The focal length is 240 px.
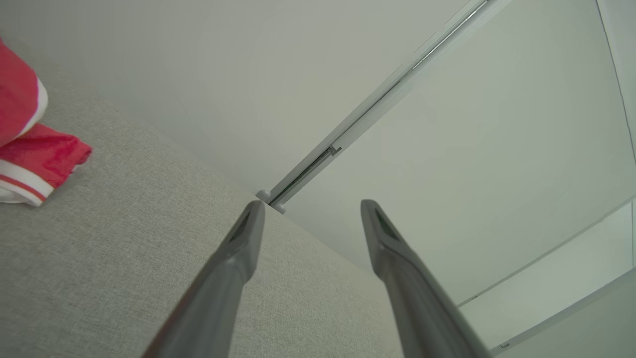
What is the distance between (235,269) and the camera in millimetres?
76

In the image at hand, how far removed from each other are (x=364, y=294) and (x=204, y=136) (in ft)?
1.865

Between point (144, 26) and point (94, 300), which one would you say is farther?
point (144, 26)

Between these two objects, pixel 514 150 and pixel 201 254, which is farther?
pixel 514 150

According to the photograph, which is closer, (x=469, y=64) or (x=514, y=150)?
(x=469, y=64)

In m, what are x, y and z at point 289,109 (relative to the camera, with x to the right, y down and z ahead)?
(-0.076, -0.218, 0.656)

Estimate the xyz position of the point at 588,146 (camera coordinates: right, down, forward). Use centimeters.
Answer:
(95.6, -15.2, 80.5)

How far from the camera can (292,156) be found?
0.731 m

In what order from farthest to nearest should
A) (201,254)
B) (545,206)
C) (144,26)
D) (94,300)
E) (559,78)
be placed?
(545,206), (559,78), (144,26), (201,254), (94,300)

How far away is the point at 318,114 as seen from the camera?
2.207 ft

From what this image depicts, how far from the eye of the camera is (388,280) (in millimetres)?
76

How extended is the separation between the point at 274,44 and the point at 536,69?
0.730 metres

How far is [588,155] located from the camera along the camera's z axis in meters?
0.825

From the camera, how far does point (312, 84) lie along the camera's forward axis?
24.90 inches

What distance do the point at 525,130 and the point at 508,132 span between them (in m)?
0.062

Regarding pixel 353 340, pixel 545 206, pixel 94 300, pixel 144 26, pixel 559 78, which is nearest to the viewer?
pixel 94 300

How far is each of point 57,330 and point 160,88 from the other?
0.610 m

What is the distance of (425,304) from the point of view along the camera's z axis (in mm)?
60

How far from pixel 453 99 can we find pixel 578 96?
428 millimetres

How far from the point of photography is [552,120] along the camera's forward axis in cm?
74.1

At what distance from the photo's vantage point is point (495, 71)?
65.2cm

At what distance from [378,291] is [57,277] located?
1.838ft

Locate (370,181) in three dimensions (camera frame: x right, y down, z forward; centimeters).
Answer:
(17.0, -2.8, 78.7)
